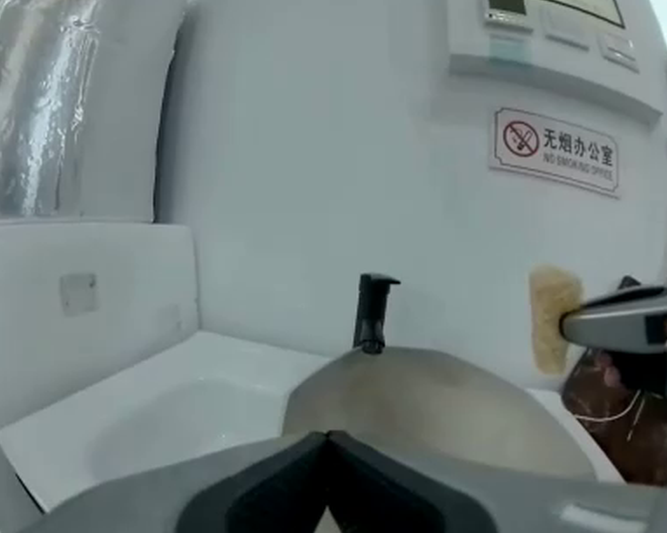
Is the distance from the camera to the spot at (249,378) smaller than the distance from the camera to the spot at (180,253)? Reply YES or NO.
YES.
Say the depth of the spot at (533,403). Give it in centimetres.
About 24.2 centimetres.
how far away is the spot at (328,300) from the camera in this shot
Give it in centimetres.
About 47.3 centimetres.
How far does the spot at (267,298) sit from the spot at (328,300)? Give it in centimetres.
About 12.3 centimetres.
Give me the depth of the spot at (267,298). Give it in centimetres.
About 50.2 centimetres.
